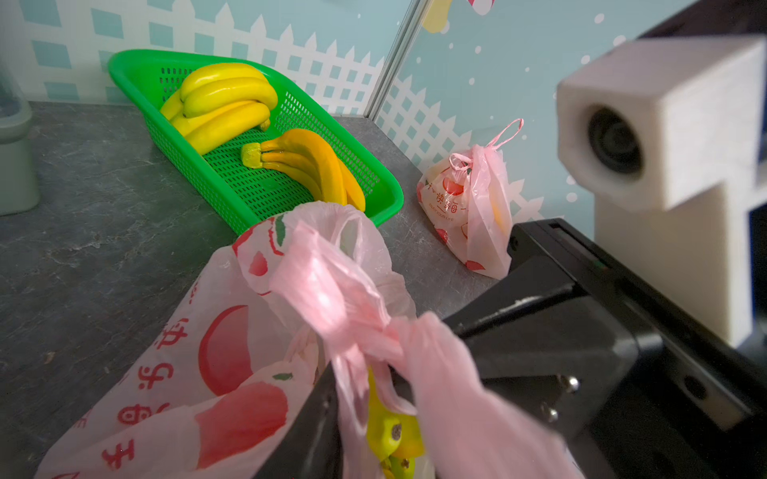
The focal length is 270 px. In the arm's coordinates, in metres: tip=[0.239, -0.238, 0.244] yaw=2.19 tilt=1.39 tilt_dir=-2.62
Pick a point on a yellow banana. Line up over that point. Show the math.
Yellow banana: at (230, 90)
Spot straight below the gripper: (387, 383)
Error right in the image ~ -0.207 m
Error up in the image ~ 0.381 m
Image right, in the arm's axes = (cos(yaw), sin(yaw)) = (cos(2.19), sin(2.19)) = (-0.580, 0.814)
Image up, in the arm's axes = (-sin(yaw), cos(yaw)) = (-0.814, -0.580)
Move = error right * image right + error up * image up = -0.207 * (-0.580, 0.814) + 0.381 * (-0.814, -0.580) = (-0.190, -0.389) m
Target = tip + move = (0.239, -0.238) + (-0.190, -0.389) = (0.049, -0.627) m
Distance to move = sqrt((-0.190)**2 + (-0.389)**2) = 0.433 m
Lined up already (within 0.02 m)? 0.433 >= 0.02, so no
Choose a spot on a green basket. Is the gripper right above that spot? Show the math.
Green basket: at (270, 195)
Spot straight below the gripper: (387, 383)
Error right in the image ~ -0.114 m
Error up in the image ~ 0.332 m
Image right, in the arm's axes = (cos(yaw), sin(yaw)) = (cos(2.19), sin(2.19)) = (-0.580, 0.814)
Image up, in the arm's axes = (-sin(yaw), cos(yaw)) = (-0.814, -0.580)
Move = error right * image right + error up * image up = -0.114 * (-0.580, 0.814) + 0.332 * (-0.814, -0.580) = (-0.204, -0.285) m
Target = tip + move = (0.239, -0.238) + (-0.204, -0.285) = (0.035, -0.523) m
Distance to move = sqrt((-0.204)**2 + (-0.285)**2) = 0.350 m
Lined up (within 0.02 m)? 0.350 >= 0.02, so no
